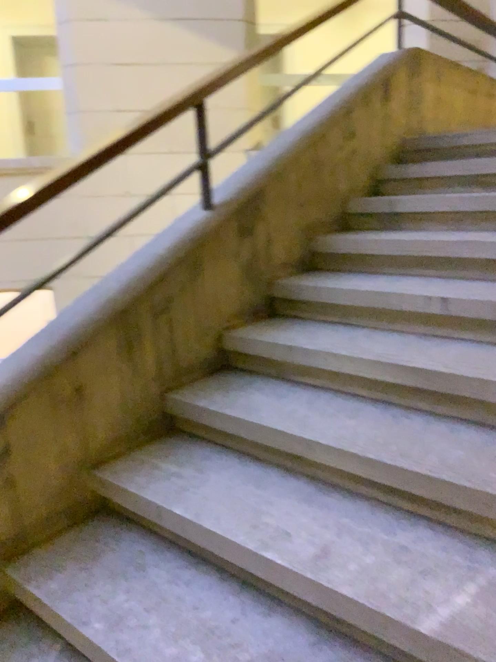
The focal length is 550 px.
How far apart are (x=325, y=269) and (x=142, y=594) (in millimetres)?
1619

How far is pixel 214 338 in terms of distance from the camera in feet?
7.19

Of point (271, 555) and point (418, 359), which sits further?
point (418, 359)

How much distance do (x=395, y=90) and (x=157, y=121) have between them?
1.84 meters

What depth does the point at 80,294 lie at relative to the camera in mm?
1899

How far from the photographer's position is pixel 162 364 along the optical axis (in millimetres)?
2014

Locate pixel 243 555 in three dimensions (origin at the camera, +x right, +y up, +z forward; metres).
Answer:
(-0.01, -0.57, 1.36)

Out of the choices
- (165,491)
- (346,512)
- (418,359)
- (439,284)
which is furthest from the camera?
(439,284)

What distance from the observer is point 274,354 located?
6.60 ft

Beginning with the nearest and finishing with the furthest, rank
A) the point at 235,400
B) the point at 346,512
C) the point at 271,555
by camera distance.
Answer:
the point at 271,555
the point at 346,512
the point at 235,400

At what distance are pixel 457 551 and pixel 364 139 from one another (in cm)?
228

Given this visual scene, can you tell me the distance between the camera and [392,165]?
3.08 metres

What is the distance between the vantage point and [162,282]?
1966 millimetres

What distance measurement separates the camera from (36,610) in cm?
143

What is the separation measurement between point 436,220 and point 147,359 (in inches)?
58.6

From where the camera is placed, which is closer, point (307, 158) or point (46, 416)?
point (46, 416)

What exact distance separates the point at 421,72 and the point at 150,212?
2.28 m

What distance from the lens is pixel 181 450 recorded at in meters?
1.84

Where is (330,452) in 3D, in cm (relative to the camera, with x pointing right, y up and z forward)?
(23, -35, 152)

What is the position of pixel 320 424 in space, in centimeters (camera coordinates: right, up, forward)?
(22, -30, 164)

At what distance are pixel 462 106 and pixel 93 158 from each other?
310 cm

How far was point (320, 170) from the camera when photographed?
2.67 metres

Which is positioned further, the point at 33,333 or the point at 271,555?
the point at 33,333
